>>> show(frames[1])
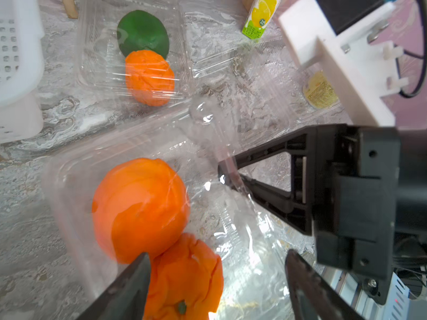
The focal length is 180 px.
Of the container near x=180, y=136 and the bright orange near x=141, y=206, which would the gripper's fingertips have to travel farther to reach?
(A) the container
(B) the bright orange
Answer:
A
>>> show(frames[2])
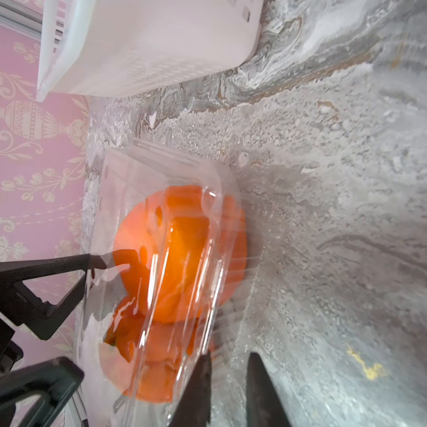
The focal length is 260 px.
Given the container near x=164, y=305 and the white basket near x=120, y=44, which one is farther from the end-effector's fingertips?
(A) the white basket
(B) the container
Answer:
A
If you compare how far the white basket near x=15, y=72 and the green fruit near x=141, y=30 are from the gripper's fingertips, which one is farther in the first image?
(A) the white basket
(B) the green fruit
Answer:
B
